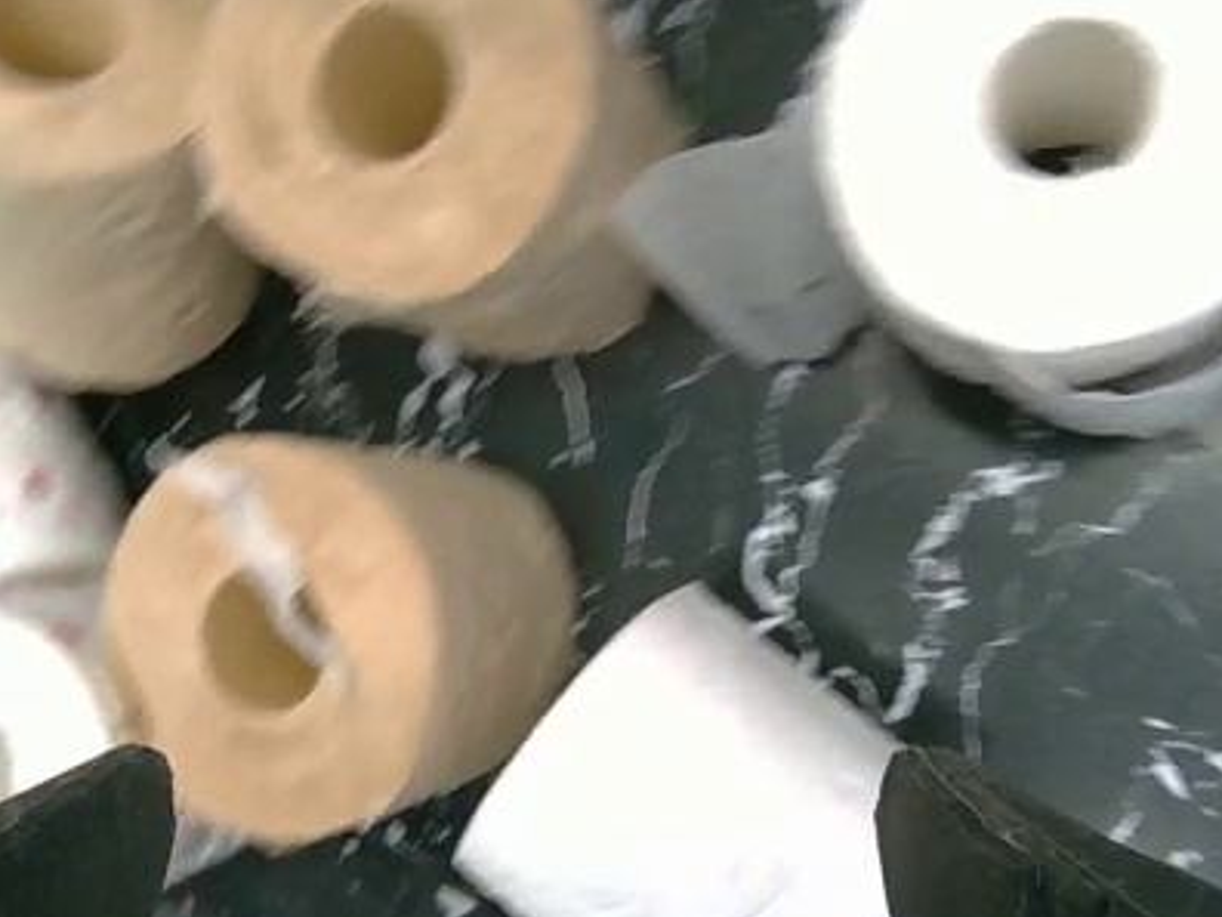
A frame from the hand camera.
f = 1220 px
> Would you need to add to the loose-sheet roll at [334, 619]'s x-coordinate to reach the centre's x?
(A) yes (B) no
A
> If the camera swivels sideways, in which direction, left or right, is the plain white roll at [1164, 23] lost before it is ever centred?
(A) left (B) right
A
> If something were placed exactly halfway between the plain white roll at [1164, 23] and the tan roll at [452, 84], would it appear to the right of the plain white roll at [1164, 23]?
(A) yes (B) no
B
